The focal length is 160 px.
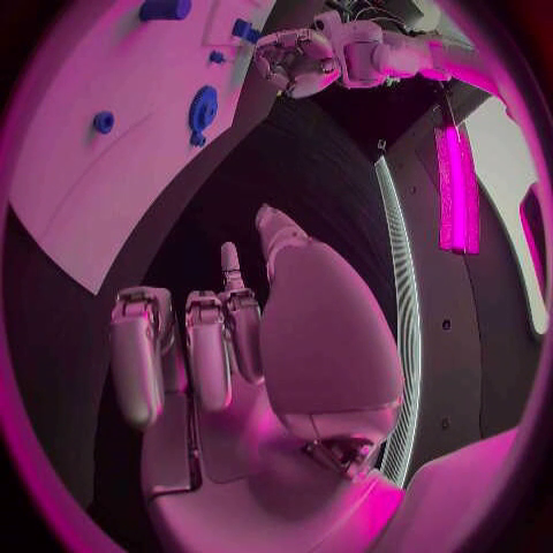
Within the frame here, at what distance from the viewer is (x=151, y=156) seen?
0.131 m

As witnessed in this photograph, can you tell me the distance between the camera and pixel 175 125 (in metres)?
0.141

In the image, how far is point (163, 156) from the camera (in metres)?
0.153

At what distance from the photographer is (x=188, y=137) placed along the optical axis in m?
0.184

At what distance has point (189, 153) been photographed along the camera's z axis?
0.700 feet
